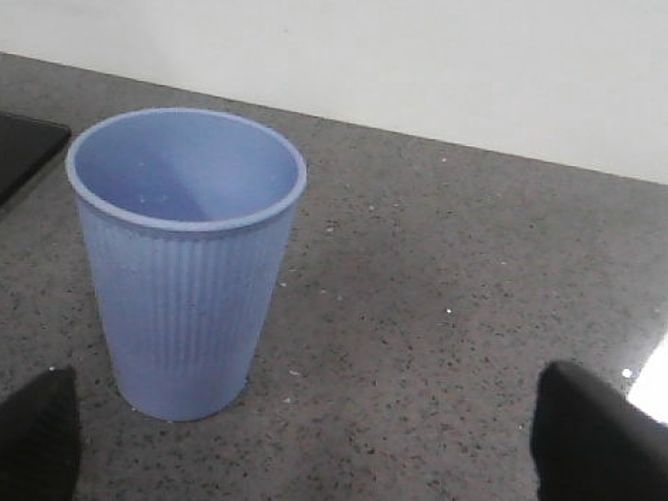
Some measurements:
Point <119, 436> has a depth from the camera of 27.5 centimeters.
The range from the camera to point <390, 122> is 53.1 centimeters.
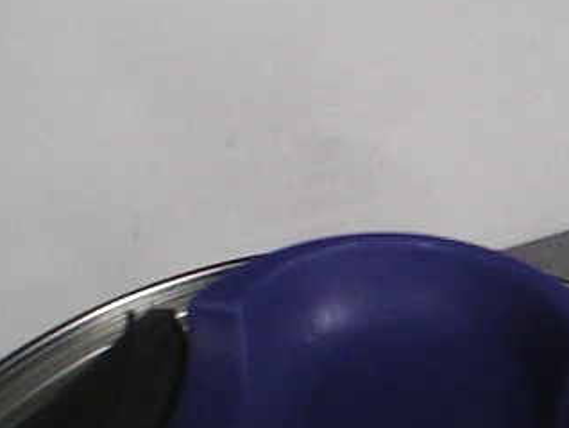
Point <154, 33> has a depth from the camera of 37.3 centimeters.
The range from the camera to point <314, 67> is 40.9 centimeters.
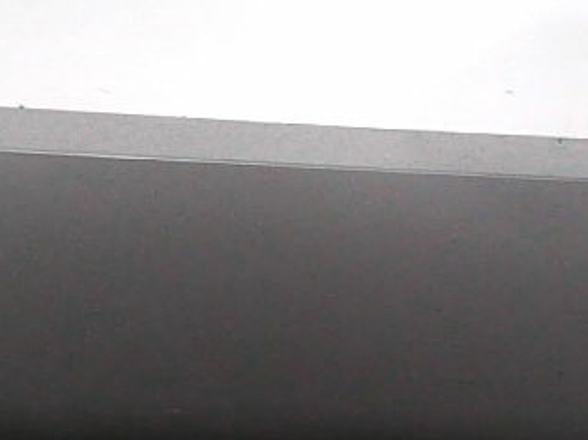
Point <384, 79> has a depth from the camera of 54.6 centimeters.
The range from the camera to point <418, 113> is 55.2 centimeters.
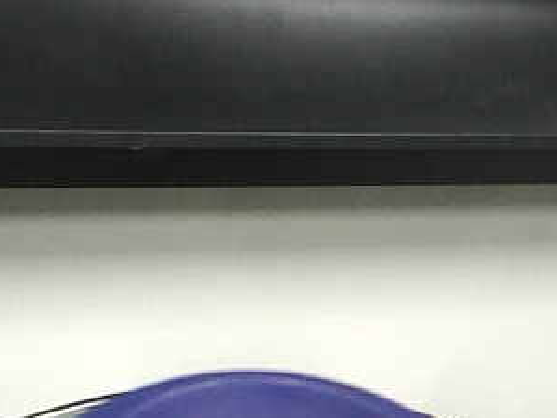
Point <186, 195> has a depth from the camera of 42.7 centimeters.
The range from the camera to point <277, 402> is 12.4 centimeters.
